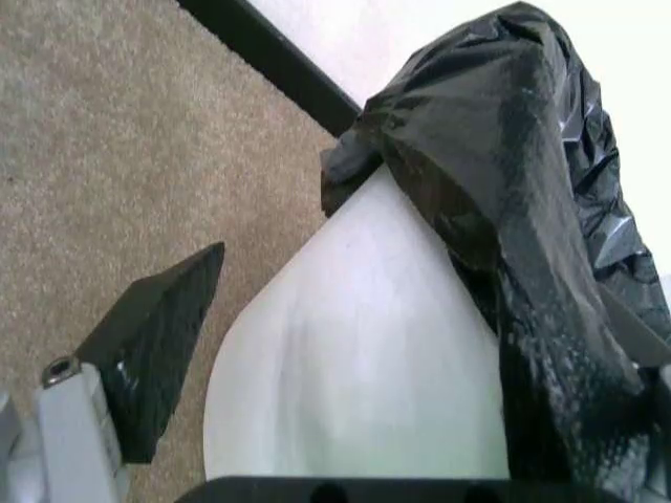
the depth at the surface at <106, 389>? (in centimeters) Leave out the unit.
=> 7.0
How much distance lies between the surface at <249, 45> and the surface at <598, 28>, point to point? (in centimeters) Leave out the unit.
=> 40.6
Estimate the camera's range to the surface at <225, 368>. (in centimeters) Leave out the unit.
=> 26.2
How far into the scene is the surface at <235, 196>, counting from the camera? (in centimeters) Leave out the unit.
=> 37.2
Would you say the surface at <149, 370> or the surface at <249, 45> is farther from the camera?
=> surface at <249, 45>
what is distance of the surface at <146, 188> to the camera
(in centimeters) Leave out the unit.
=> 30.7
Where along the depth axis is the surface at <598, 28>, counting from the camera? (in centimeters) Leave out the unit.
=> 37.5
